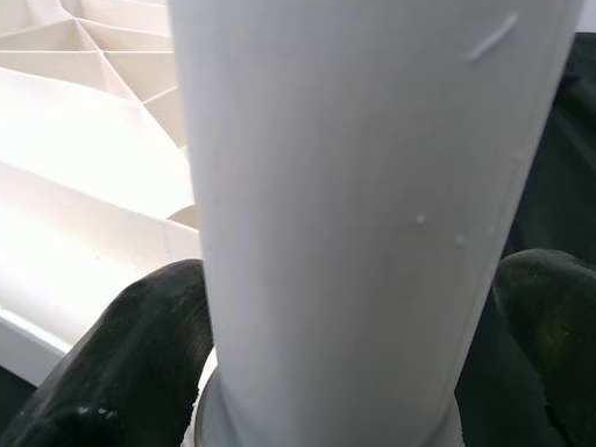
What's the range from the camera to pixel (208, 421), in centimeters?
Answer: 7.6 centimeters.
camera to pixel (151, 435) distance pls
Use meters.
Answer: 0.064 meters.
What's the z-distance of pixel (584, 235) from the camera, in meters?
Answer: 0.245 meters.
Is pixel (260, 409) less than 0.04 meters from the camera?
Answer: No.
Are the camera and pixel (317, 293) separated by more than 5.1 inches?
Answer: No.
